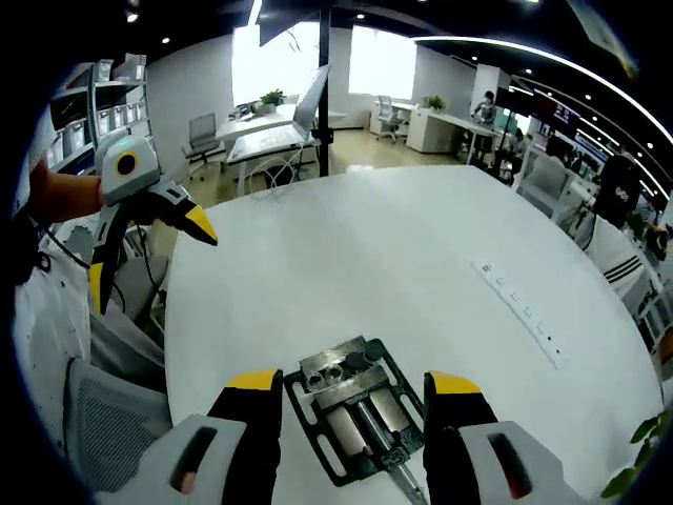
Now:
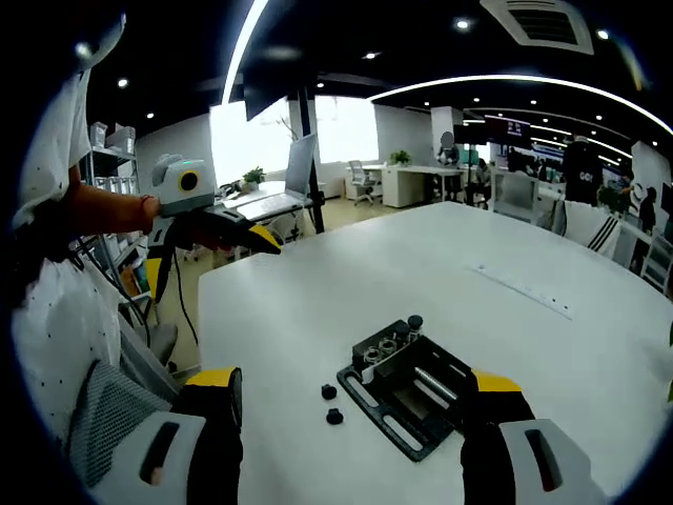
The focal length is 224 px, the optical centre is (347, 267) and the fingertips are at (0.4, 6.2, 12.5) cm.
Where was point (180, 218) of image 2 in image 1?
[124, 203]
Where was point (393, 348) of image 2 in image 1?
[339, 378]
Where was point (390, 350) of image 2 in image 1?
[335, 380]
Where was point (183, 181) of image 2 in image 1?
[120, 165]
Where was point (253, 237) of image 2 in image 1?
[190, 224]
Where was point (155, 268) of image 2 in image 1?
[97, 273]
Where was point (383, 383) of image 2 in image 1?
[320, 411]
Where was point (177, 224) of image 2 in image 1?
[120, 212]
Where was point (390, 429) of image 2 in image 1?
[321, 450]
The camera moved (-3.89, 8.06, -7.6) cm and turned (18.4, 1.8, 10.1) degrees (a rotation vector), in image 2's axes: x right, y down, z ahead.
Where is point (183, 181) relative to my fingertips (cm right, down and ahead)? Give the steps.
In image 1: (120, 165)
Lens distortion: noticeable, but triangulation still works here
Without the rotation = (120, 165) rotated by (-18.4, -1.8, -10.1) degrees = (112, 280)
Shift in y = 280 - 181 = 99 px
Pixels from centre = 280 - 267 = 13 px
Depth = (focal length * move down - pixels from centre * move ahead) / shift = (224 * 8.06 - 13 * (-7.6)) / 99 = (1805.44 - (-98.8)) / 99 = 1904.24 / 99 = 19.2 cm
Right of the camera ≈ -18.9 cm
Down from the camera ≈ -9.9 cm
From the fingertips = (right, down, depth) - fingertips = (-18.9, -9.9, 19.2) - (0.4, 6.2, 12.5) = (-19.3, -16.1, 6.7) cm
Between the fingers? no
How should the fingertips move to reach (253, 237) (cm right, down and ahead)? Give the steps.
In image 1: (190, 224)
Lens distortion: noticeable, but triangulation still works here
Without the rotation = (190, 224) rotated by (-18.4, -1.8, -10.1) degrees = (179, 326)
Shift in y = 326 - 237 = 89 px
Pixels from centre = 326 - 267 = 59 px
Depth = (focal length * move down - pixels from centre * move ahead) / shift = (224 * 8.06 - 59 * (-7.6)) / 89 = (1805.44 - (-448.4)) / 89 = 2253.84 / 89 = 25.3 cm
Right of the camera ≈ -11.4 cm
Down from the camera ≈ -3.7 cm
From the fingertips = (right, down, depth) - fingertips = (-11.4, -3.7, 25.3) - (0.4, 6.2, 12.5) = (-11.8, -9.9, 12.8) cm
Between the fingers? no
